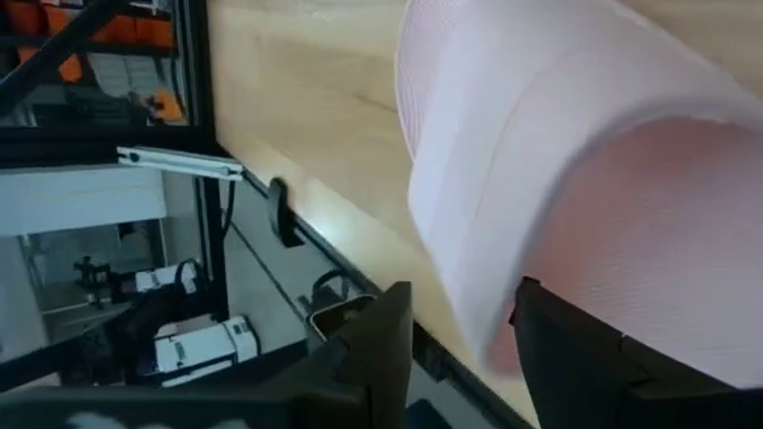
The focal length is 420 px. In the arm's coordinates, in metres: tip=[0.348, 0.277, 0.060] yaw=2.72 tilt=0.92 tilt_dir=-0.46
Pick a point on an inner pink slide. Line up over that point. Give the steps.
Inner pink slide: at (615, 179)
Spot straight below the gripper: (478, 291)
Error right in the picture ~ 0.007 m
Error up in the picture ~ 0.025 m
Picture right, in the arm's axes = (cos(yaw), sin(yaw)) = (cos(2.72), sin(2.72)) = (-0.912, 0.409)
Picture up, in the arm's axes = (-sin(yaw), cos(yaw)) = (-0.409, -0.912)
Move = error right * picture right + error up * picture up = 0.007 * (-0.912, 0.409) + 0.025 * (-0.409, -0.912) = (-0.017, -0.020) m
Target = tip + move = (0.348, 0.277) + (-0.017, -0.020) = (0.331, 0.257) m
Length of the move = sqrt((-0.017)**2 + (-0.020)**2) = 0.026 m
Lined up before the move (within 0.02 m)? 0.026 >= 0.02, so no
